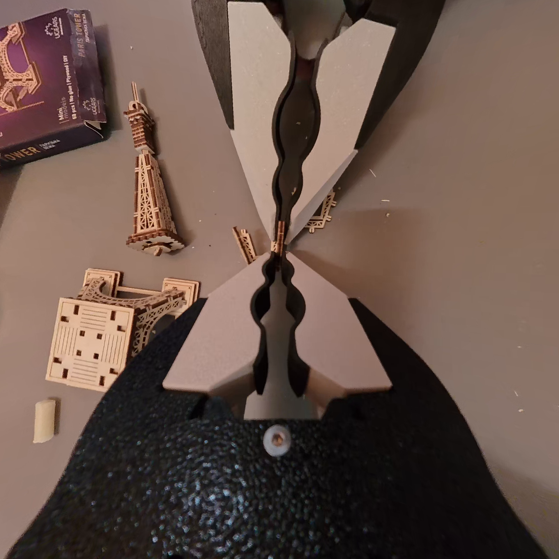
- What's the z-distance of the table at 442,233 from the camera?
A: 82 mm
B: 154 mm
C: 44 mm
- B
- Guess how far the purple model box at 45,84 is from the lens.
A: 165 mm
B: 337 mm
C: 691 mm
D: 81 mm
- A
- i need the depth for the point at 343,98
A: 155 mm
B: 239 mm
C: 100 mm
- C
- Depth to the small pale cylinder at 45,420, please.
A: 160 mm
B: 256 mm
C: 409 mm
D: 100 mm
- A
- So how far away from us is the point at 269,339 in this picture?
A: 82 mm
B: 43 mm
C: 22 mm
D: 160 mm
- D
